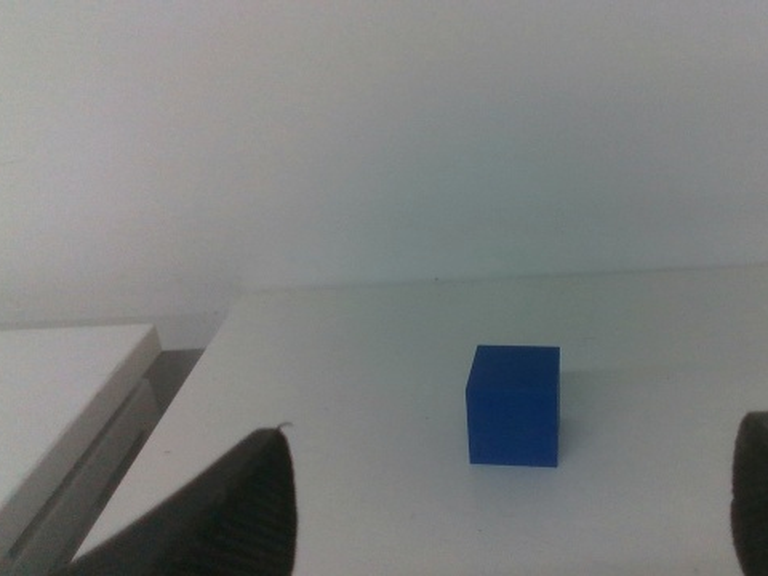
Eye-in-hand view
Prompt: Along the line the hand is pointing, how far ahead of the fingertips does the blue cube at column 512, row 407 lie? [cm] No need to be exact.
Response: 25 centimetres

